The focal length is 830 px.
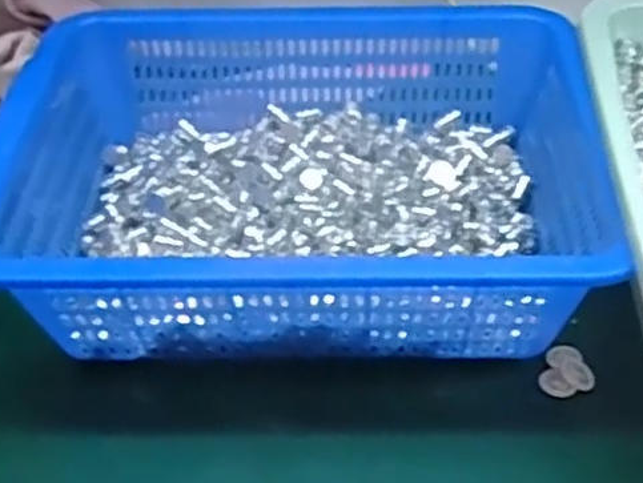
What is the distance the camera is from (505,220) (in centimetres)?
52.4

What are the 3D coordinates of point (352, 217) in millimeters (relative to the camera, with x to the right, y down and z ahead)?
(20, -14, 523)

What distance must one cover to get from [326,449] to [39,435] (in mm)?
159

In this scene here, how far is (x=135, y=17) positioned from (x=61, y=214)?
0.518 feet

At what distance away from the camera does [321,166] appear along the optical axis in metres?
0.576

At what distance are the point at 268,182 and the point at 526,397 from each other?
0.711 ft

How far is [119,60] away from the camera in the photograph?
23.43 inches

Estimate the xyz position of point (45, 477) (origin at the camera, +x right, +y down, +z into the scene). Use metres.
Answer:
(-0.145, 0.125, 0.438)

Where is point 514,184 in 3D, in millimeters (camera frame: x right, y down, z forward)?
(128, -37, 549)

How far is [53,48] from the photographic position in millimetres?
551

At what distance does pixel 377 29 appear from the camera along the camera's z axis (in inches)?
22.53

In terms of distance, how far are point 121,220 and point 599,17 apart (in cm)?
32.7

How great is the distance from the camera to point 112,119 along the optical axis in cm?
60.4

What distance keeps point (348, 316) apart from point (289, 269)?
0.054 meters

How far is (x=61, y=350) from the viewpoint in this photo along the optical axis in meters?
0.486

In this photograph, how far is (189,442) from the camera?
44.6cm

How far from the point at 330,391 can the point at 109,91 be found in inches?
10.31

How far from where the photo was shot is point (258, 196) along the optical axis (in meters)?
0.555
